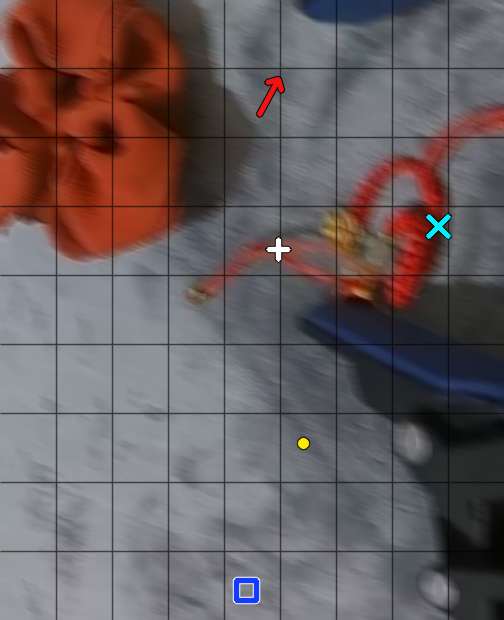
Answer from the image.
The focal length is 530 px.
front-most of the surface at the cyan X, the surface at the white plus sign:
surface at the cyan X
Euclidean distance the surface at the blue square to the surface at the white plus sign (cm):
11.2
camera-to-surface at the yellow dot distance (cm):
14.0
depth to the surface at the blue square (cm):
16.0
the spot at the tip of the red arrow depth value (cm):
12.8
